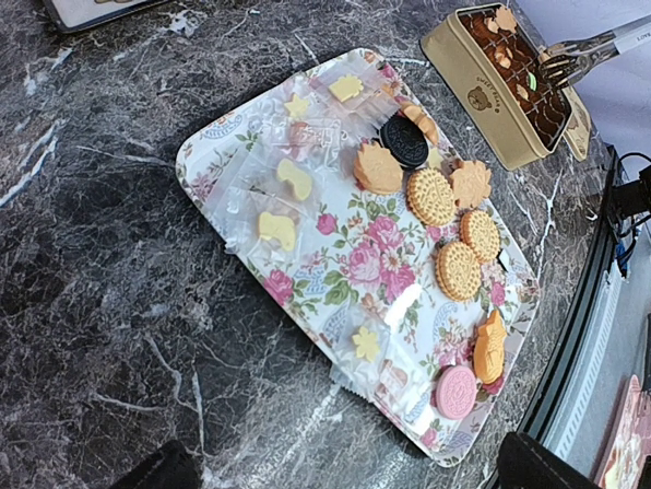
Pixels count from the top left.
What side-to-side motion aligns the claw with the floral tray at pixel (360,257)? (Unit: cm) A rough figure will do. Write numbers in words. right by one centimetre
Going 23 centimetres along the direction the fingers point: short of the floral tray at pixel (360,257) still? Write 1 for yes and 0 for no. 0
